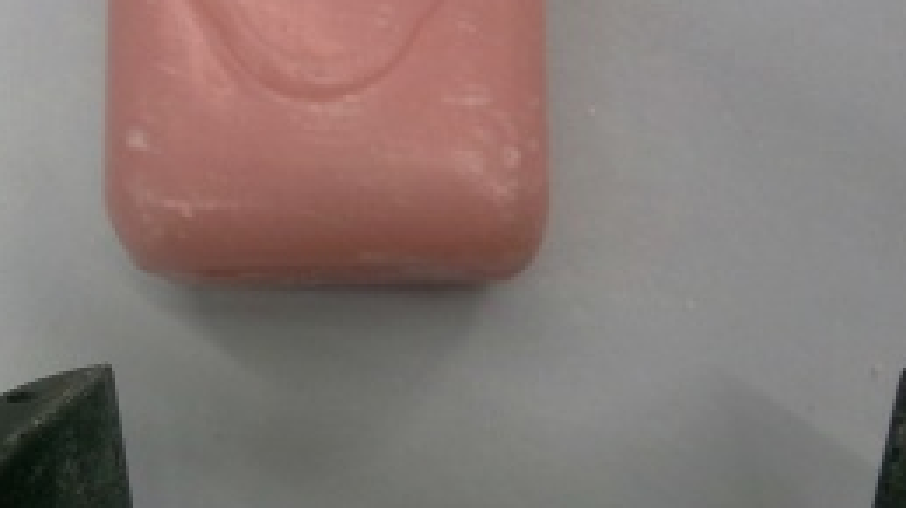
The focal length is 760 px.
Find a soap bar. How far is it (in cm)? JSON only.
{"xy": [330, 134], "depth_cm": 8.1}
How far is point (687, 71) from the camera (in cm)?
11.1
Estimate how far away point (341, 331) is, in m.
0.11
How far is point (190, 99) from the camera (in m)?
0.08
